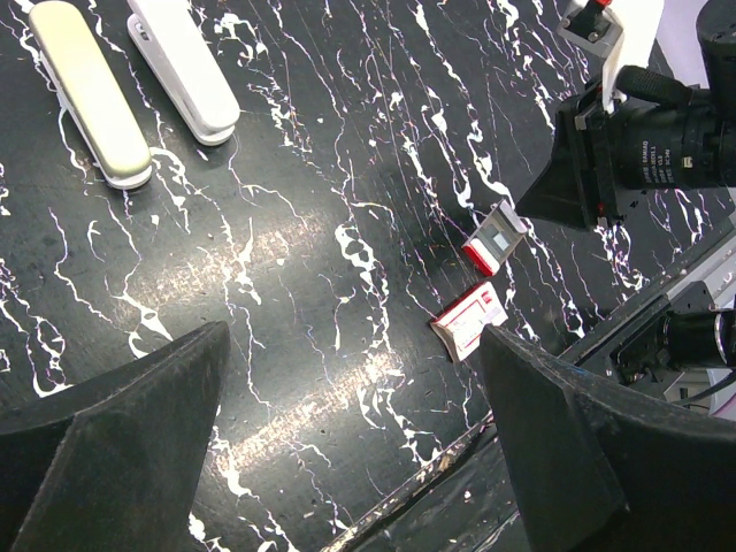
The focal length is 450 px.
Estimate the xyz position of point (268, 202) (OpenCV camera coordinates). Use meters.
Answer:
(-0.069, -0.058, 0.342)

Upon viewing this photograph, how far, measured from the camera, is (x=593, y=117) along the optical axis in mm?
288

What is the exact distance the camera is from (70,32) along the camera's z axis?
0.26 metres

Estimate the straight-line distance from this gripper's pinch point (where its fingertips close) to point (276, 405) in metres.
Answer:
0.19

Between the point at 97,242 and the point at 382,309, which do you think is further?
the point at 382,309

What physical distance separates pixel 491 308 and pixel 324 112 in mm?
222

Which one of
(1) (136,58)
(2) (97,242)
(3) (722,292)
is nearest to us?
(2) (97,242)

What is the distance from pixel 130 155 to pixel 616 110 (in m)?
0.31

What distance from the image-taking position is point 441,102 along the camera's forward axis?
1.415 ft

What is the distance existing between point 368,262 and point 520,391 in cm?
26.0

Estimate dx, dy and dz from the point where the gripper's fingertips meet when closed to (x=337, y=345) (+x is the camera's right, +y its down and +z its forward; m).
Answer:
(-0.015, 0.032, 0.195)

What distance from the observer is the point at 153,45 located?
0.29m

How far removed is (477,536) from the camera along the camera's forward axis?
369mm

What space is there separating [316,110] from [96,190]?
0.587 ft

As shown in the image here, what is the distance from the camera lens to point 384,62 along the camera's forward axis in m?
0.41

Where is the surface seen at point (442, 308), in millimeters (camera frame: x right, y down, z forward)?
(71, 25, 390)

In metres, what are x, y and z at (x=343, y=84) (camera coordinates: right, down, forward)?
(-0.014, -0.169, 0.388)

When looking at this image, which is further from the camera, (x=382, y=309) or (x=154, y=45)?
(x=382, y=309)

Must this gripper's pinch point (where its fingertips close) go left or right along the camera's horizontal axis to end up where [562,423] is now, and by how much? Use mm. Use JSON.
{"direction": "right", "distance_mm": 43}

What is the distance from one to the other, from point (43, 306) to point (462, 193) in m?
0.34

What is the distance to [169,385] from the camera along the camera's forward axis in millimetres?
103

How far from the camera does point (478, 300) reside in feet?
1.29

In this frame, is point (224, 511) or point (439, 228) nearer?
point (224, 511)

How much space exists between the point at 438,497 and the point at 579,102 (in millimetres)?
312

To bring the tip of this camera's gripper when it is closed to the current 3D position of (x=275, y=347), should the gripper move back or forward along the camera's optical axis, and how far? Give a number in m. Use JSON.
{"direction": "forward", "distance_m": 0.176}

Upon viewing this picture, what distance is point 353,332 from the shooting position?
0.35 meters

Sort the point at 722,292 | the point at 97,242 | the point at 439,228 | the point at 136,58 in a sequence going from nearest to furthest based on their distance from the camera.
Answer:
1. the point at 97,242
2. the point at 136,58
3. the point at 439,228
4. the point at 722,292
